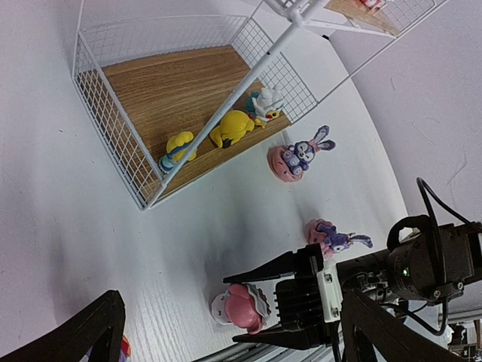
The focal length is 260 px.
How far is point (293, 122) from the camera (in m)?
0.440
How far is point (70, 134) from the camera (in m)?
0.246
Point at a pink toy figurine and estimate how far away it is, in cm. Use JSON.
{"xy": [242, 307], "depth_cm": 23.0}
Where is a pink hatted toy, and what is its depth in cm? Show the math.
Pixel: (288, 161)
Opposite edges: (271, 170), (334, 142)
Size in the image = √((334 - 271)² + (170 - 142)²) = 69 px
Physical size ≈ 10.7 cm
Distance = focal length · physical size / size in the image = 260 · 10.7 / 69 = 40.3 cm
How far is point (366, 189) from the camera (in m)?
0.523
